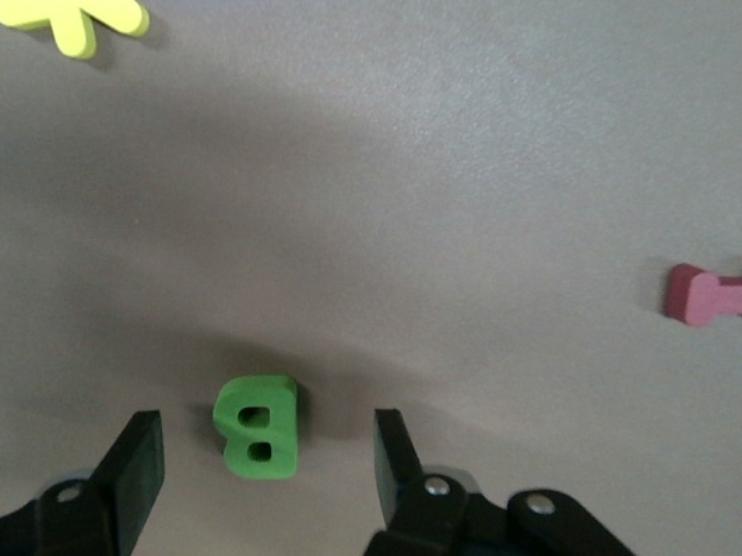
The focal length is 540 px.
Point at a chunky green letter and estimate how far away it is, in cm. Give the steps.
Position in the image: (255, 411)
Endpoints: (255, 376), (255, 478)
Span in the image = 478 - 376 = 102 px
Real span ≈ 3.2 cm
Distance from the camera = focal length * real span / span in the image = 540 * 3.2 / 102 = 16.9 cm
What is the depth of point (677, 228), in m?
0.156
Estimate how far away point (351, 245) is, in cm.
15.6
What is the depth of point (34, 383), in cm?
16.4
